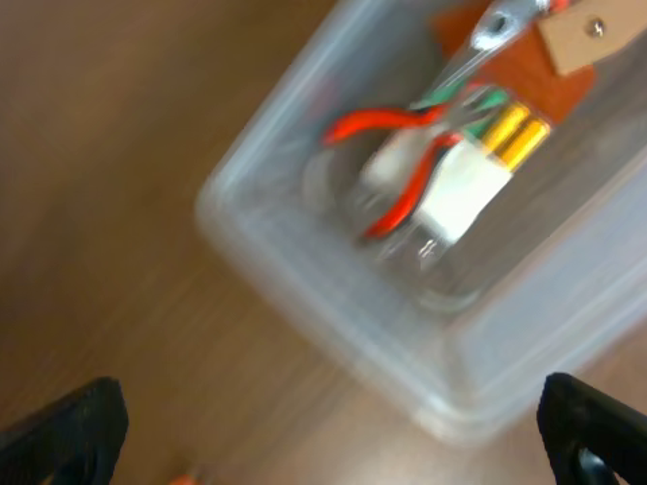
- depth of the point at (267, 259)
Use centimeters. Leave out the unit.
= 22.6
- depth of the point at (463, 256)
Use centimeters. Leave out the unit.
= 29.6
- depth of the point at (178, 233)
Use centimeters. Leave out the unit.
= 33.0
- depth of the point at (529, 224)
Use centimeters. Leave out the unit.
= 28.3
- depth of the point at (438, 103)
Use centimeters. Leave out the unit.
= 25.0
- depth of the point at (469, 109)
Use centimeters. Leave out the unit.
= 24.8
